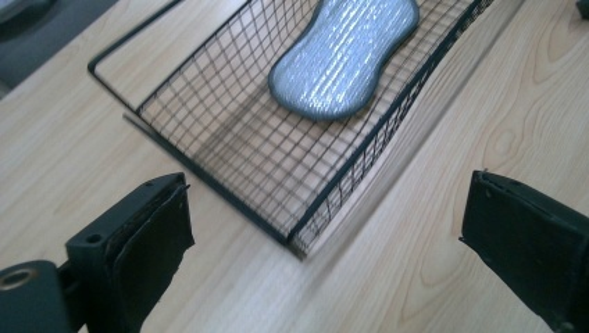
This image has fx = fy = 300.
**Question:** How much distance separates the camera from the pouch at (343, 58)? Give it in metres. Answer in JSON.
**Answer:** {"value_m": 0.272}

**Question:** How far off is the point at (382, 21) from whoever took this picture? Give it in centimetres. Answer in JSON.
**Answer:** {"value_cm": 28.3}

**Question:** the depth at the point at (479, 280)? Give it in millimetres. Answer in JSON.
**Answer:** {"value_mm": 203}

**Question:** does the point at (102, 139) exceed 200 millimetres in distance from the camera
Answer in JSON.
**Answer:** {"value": true}

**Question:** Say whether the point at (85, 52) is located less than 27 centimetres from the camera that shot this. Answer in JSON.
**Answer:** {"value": false}

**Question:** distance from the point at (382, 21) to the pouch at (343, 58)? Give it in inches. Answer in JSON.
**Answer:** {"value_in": 2.2}

